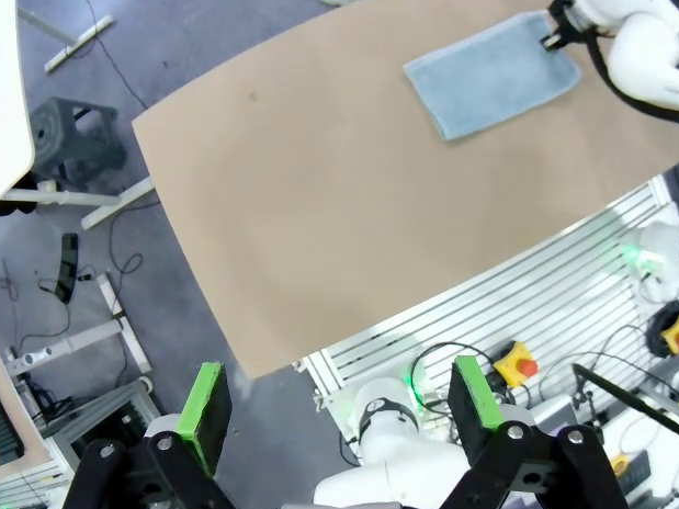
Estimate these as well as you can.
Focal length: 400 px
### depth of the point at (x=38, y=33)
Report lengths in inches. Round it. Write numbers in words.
sixty-six inches

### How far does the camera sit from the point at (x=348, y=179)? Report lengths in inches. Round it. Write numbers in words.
twenty-nine inches

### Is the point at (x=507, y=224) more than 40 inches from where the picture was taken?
no

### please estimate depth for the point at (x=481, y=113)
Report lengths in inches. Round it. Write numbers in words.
twenty-eight inches

